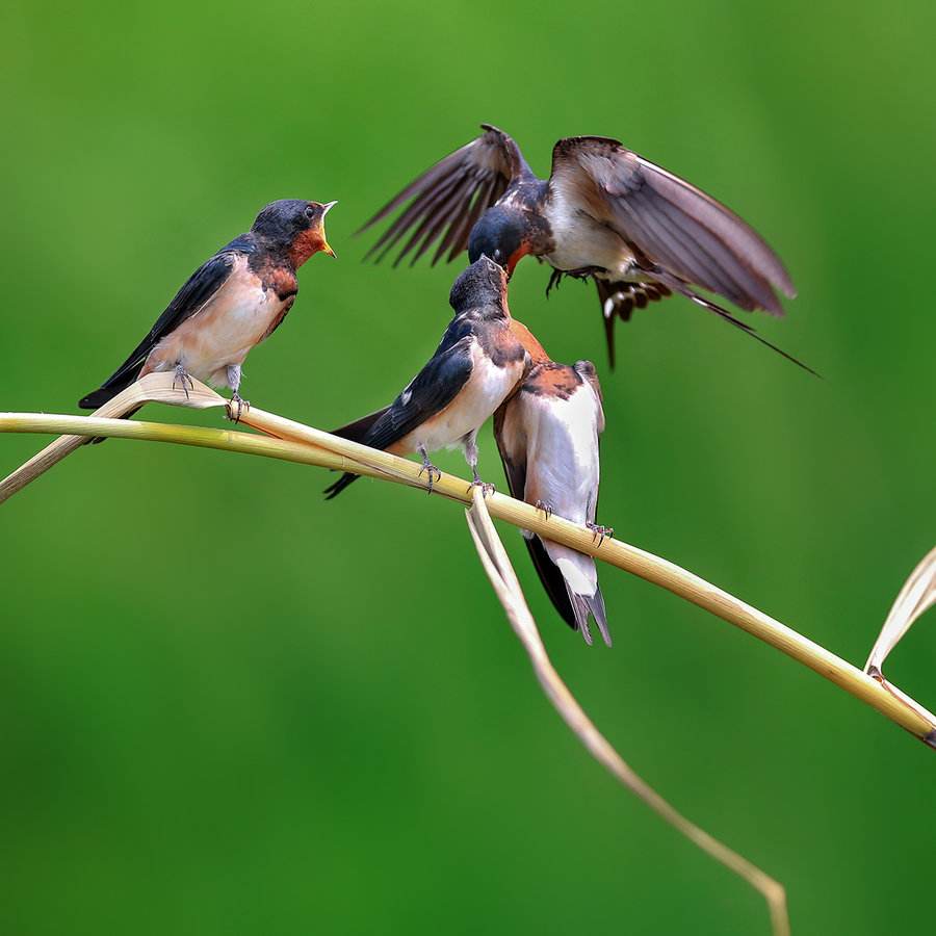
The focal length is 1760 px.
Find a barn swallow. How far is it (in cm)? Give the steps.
Position in the image: (589, 227)
Edge pixels: (408, 186), (788, 277)
Span in pixels = √((788 - 408)² + (277 - 186)²) = 391 px
True span ≈ 17.0 cm
Depth = focal length × true span / span in pixels = 1760 × 17.0 / 391 = 76.5 cm
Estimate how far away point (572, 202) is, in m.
0.78
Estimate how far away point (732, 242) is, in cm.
60.0
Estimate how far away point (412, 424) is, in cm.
67.1
